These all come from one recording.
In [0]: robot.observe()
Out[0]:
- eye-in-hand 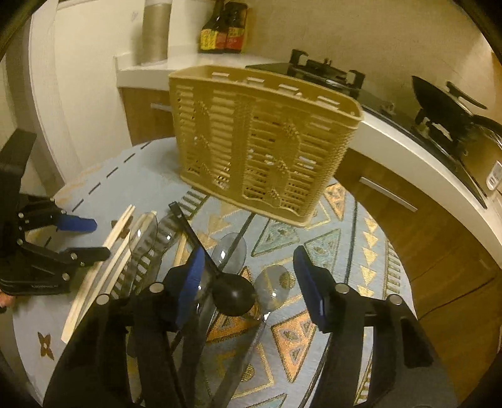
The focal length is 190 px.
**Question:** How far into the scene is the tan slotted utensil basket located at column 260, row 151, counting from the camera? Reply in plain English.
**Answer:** Along the camera's viewing axis, the tan slotted utensil basket located at column 260, row 151 is 17.3 centimetres out.

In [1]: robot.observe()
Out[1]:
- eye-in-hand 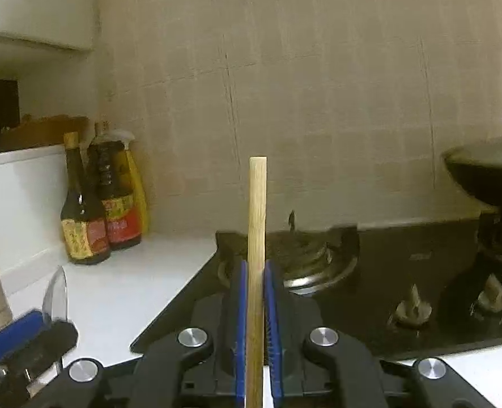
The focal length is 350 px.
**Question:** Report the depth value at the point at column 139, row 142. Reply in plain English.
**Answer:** The point at column 139, row 142 has a depth from the camera of 85.6 centimetres.

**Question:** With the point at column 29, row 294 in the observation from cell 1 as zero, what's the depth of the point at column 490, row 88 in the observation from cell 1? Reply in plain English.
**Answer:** From the viewpoint, the point at column 490, row 88 in the observation from cell 1 is farther than the point at column 29, row 294 in the observation from cell 1 by approximately 10.6 centimetres.

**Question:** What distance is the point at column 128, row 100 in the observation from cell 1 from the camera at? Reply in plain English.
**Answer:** The depth of the point at column 128, row 100 in the observation from cell 1 is 83.7 centimetres.

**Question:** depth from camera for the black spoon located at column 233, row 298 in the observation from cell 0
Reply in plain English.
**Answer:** The black spoon located at column 233, row 298 in the observation from cell 0 appears at a camera distance of 15.5 centimetres.

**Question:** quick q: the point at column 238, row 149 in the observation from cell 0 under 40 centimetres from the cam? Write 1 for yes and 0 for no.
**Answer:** 1

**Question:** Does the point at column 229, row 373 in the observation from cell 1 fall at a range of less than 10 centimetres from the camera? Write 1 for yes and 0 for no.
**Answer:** 1

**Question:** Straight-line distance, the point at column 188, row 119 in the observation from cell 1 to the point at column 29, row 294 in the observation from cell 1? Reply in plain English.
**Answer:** Going straight from the point at column 188, row 119 in the observation from cell 1 to the point at column 29, row 294 in the observation from cell 1 covers 53.1 centimetres.

